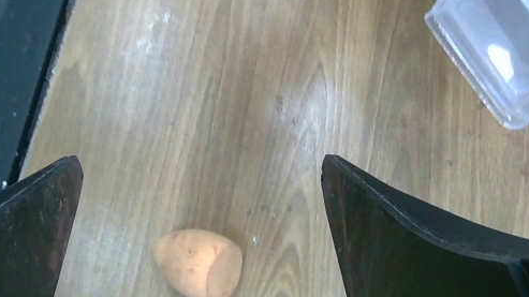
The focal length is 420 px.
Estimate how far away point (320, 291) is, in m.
0.267
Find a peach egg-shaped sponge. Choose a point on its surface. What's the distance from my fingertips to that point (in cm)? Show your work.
Where the fingertips would meet: at (199, 166), depth ≈ 14.9 cm
Peach egg-shaped sponge: at (200, 261), depth ≈ 23.4 cm
Ahead = object depth − fingertip depth = 23.4 − 14.9 = 8.5 cm
Right of the fingertips ≈ -0.3 cm
Down from the fingertips ≈ 6.4 cm
Distance = √(ahead² + right² + down²) = √(8.5² + (-0.3)² + 6.4²) = 10.6 cm
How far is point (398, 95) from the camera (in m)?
0.294
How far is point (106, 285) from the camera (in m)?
0.267
